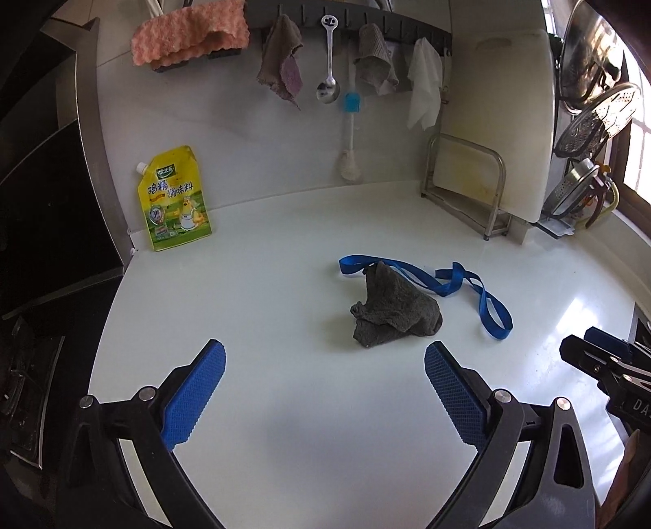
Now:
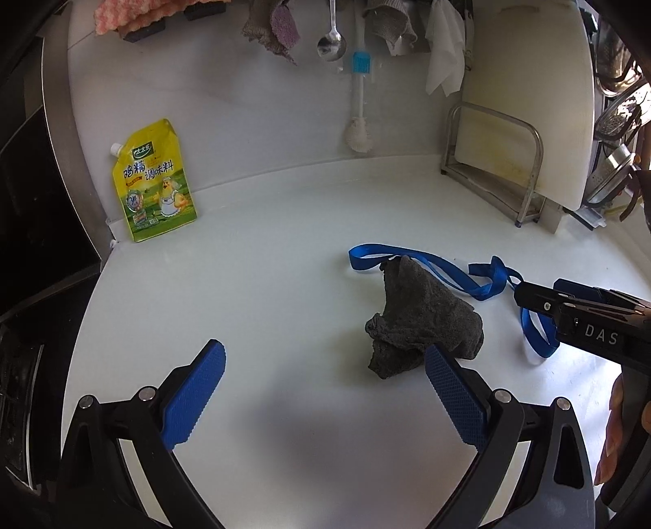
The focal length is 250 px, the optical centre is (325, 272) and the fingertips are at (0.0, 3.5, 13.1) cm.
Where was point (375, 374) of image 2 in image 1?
[357, 342]
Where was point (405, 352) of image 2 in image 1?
[379, 326]
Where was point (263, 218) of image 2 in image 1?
[269, 235]
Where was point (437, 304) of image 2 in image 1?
[404, 295]
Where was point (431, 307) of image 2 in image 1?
[399, 298]
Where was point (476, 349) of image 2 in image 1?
[435, 327]
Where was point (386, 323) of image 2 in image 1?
[366, 309]
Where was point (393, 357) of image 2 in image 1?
[370, 330]
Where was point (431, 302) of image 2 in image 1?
[399, 294]
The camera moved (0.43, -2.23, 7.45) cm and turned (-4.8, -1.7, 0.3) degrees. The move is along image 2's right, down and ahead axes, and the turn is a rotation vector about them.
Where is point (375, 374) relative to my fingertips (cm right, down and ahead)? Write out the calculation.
In image 1: (357, 342)
Lens distortion: too large to triangulate
Depth ≈ 17.4 cm
Right of the camera ≈ 3.7 cm
Down from the camera ≈ 7.7 cm
Offset = (right, down, depth) - fingertips = (3.7, 7.7, 17.4) - (0.0, 3.5, 13.1) = (3.7, 4.2, 4.3) cm
If I closed now, would that point be between the fingertips? no
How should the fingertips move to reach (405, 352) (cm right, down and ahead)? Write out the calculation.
In image 1: (379, 326)
Lens distortion: small
Corrected for the turn = (379, 326) rotated by (4.8, 1.7, -0.3) degrees = (386, 304)
Disparity in y = 304 - 352 = -48 px
Pixels from centre = 304 - 272 = 32 px
Depth = (focal length × move down - pixels from centre × move ahead) / disparity = (250 × (-2.23) - 32 × 7.45) / (-48) = (-557.5 - 238.4) / (-48) = -795.9 / (-48) = 16.6 cm
Right of the camera ≈ 5.7 cm
Down from the camera ≈ 5.8 cm
Offset = (right, down, depth) - fingertips = (5.7, 5.8, 16.6) - (0.0, 3.5, 13.1) = (5.7, 2.3, 3.5) cm
If I closed now, would that point be between the fingertips? no
